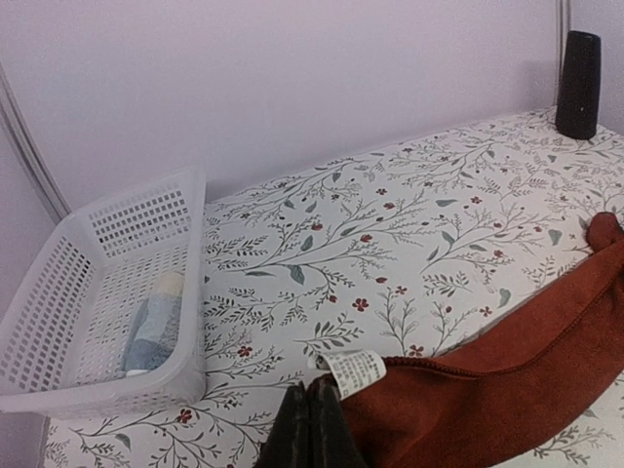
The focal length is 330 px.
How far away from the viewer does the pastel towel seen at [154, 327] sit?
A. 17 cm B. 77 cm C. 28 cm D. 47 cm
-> C
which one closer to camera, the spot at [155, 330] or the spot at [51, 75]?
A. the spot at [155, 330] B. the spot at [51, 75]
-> A
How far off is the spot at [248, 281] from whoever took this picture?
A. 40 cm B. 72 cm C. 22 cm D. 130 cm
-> A
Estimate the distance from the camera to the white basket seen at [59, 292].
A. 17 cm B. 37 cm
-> B
